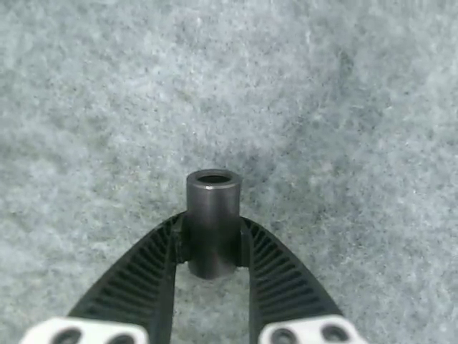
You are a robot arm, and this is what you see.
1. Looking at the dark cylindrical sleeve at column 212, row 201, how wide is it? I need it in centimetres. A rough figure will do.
2
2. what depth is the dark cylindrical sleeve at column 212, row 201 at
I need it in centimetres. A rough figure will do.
11
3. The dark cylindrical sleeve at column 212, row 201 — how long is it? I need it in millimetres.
39
